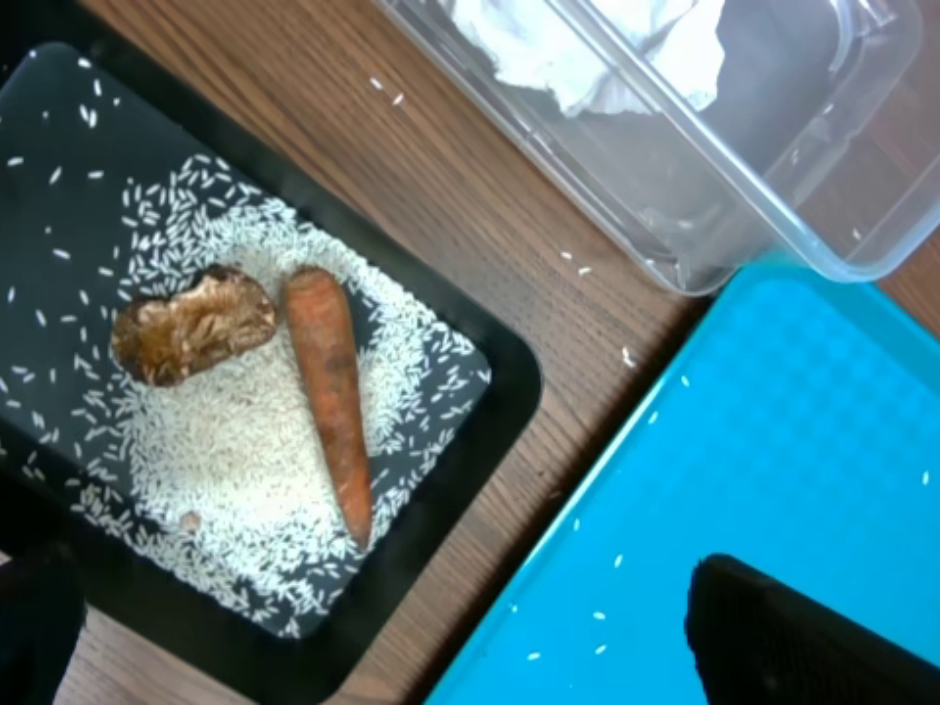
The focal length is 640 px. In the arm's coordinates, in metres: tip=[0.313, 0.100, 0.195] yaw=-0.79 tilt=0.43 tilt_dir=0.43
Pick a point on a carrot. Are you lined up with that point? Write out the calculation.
Carrot: pixel (318, 310)
Where the gripper would land: (318, 412)
Error right in the picture ≈ -0.001 m
Error up in the picture ≈ 0.043 m
Picture right, in the arm's axes = (cos(yaw), sin(yaw)) = (cos(-0.79), sin(-0.79)) = (0.704, -0.710)
Picture up, in the arm's axes = (-sin(yaw), cos(yaw)) = (0.710, 0.704)
Move = error right × picture right + error up × picture up = -0.001 × (0.704, -0.710) + 0.043 × (0.710, 0.704) = (0.030, 0.031) m
Target = tip + move = (0.313, 0.100) + (0.030, 0.031) = (0.343, 0.131) m
Distance to move = √(0.030² + 0.031²) = 0.043 m
Lined up (within 0.02 m)? 0.043 ≥ 0.02, so no
